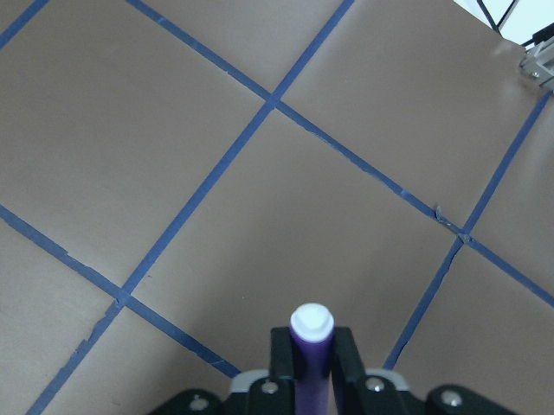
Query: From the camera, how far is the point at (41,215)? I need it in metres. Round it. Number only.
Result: 0.36
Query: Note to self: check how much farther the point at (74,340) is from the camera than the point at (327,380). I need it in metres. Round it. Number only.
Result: 0.20
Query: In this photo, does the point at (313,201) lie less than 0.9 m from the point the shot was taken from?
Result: yes
